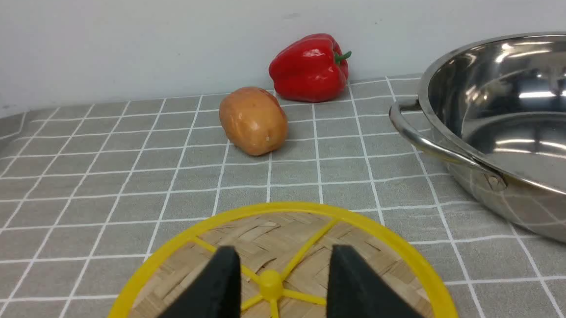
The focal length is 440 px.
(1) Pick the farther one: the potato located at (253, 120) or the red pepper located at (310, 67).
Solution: The red pepper is further away.
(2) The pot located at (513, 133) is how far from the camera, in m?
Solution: Approximately 0.431 m.
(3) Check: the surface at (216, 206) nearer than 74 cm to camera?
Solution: Yes
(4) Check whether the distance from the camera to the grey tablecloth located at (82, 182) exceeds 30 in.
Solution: No
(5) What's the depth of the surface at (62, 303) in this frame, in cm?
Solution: 31.2 cm from the camera.
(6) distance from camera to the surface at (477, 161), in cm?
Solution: It's roughly 30.6 cm from the lens.
